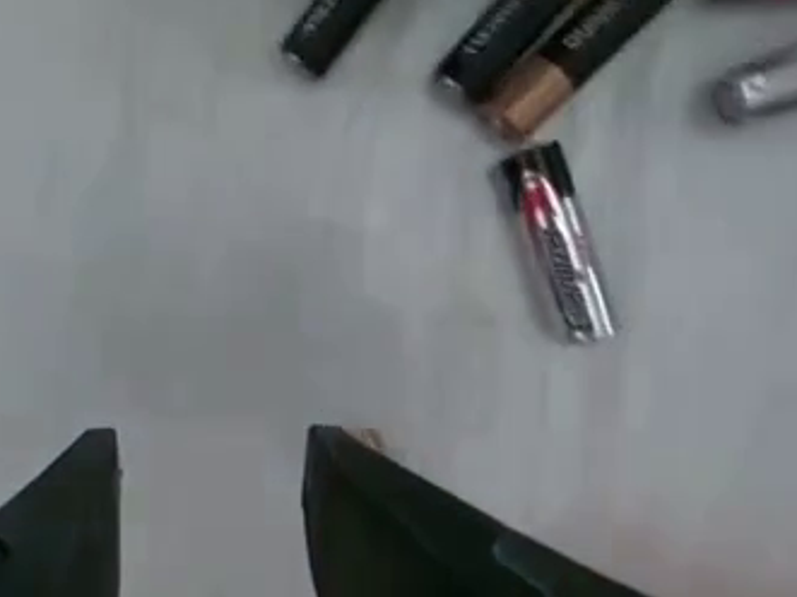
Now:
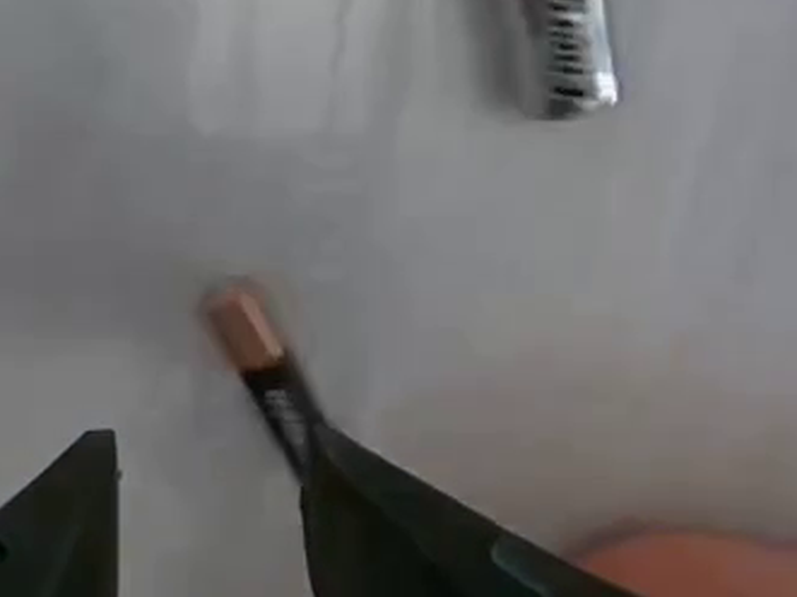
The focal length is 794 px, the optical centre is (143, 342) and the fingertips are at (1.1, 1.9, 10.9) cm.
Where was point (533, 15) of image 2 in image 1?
[553, 282]
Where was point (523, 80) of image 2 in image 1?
[553, 318]
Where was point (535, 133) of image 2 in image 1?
[569, 352]
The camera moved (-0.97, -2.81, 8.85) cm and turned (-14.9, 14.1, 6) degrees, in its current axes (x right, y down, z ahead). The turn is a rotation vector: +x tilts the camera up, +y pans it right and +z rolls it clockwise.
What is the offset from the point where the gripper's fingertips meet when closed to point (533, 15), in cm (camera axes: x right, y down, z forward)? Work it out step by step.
Same point in image 1: (553, 282)
Lens distortion: small
With the camera's turn undone = (553, 282) rotated by (14.9, -14.1, -6) degrees = (327, 48)
Shift in x = 327 - 533 = -206 px
Pixels from centre = 327 - 143 = 184 px
Depth = (focal length * move right - pixels from centre * move ahead) / shift = (794 * (-0.97) - 184 * 8.85) / (-206) = (-770.18 - 1628.4) / (-206) = -2398.58 / (-206) = 11.6 cm
Right of the camera = (x - centre x) * depth / focal length = (533 - 143) * 11.6 / 794 = 5.7 cm
Down from the camera = (y - centre y) * depth / focal length = (15 - 342) * 11.6 / 794 = -4.8 cm
From the fingertips = (right, down, depth) - fingertips = (5.7, -4.8, 11.6) - (1.1, 1.9, 10.9) = (4.6, -6.7, 0.7) cm
Would the fingertips close on that exact spot? no
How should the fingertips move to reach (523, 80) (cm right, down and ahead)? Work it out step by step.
Same point in image 1: (553, 318)
Lens distortion: small
With the camera's turn undone = (553, 318) rotated by (14.9, -14.1, -6) degrees = (327, 84)
Shift in x = 327 - 523 = -196 px
Pixels from centre = 327 - 143 = 184 px
Depth = (focal length * move right - pixels from centre * move ahead) / shift = (794 * (-0.97) - 184 * 8.85) / (-196) = (-770.18 - 1628.4) / (-196) = -2398.58 / (-196) = 12.2 cm
Right of the camera = (x - centre x) * depth / focal length = (523 - 143) * 12.2 / 794 = 5.8 cm
Down from the camera = (y - centre y) * depth / focal length = (80 - 342) * 12.2 / 794 = -4.0 cm
From the fingertips = (right, down, depth) - fingertips = (5.8, -4.0, 12.2) - (1.1, 1.9, 10.9) = (4.7, -5.9, 1.3) cm
Would the fingertips close on that exact spot? no
